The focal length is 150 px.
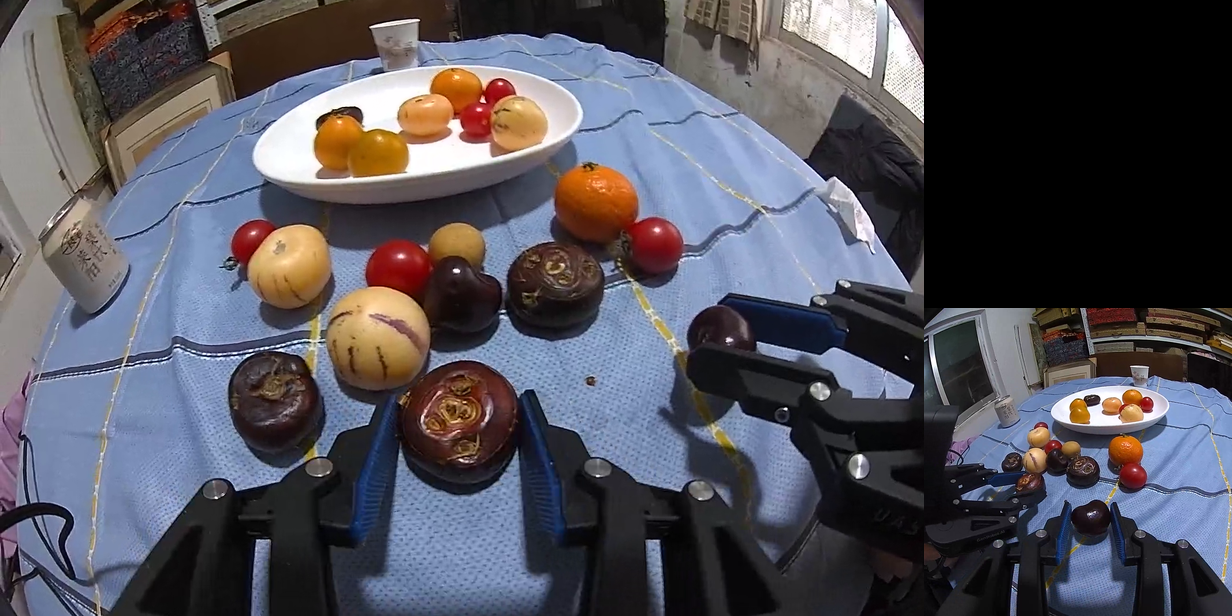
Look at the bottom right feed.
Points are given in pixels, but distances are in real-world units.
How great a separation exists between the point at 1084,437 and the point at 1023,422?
0.784ft

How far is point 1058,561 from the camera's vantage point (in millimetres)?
61

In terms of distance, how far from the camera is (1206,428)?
19.2 centimetres

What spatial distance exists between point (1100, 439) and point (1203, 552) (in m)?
0.22

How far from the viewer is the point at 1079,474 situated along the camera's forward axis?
16.9 cm

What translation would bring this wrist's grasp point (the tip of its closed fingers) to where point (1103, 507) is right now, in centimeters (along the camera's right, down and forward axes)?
(0.7, -0.7, -1.4)

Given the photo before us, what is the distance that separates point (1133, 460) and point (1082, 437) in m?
0.12

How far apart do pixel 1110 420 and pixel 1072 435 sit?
81mm

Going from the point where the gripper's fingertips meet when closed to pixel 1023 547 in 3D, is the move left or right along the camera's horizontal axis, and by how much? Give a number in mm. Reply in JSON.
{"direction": "left", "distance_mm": 42}

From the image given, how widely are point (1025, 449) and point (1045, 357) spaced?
68.78 inches

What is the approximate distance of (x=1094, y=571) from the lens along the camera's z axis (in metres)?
0.10

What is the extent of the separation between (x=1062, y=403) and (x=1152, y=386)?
37.3cm

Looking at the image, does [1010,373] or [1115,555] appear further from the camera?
[1010,373]

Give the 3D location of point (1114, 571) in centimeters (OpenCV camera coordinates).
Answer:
(2.9, 9.2, 9.4)

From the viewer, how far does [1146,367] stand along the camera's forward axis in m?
0.41

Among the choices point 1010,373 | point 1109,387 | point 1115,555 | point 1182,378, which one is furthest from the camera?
point 1010,373

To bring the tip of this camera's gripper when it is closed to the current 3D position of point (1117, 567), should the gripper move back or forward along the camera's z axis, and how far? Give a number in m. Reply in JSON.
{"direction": "back", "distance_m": 0.030}

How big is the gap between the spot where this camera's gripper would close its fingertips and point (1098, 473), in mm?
58

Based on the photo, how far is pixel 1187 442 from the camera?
0.19 m

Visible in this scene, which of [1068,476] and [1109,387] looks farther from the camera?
[1109,387]

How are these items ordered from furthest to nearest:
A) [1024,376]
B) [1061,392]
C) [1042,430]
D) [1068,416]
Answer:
[1024,376], [1061,392], [1068,416], [1042,430]

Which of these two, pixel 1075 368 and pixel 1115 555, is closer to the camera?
pixel 1115 555

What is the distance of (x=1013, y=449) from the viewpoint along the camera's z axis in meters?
0.28

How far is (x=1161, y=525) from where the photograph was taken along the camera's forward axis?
0.11 meters

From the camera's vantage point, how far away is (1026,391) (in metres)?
1.44

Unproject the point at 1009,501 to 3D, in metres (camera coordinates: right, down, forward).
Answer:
(-0.066, 0.037, 0.127)

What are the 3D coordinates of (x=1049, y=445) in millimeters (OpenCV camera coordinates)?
(-44, -25, 220)
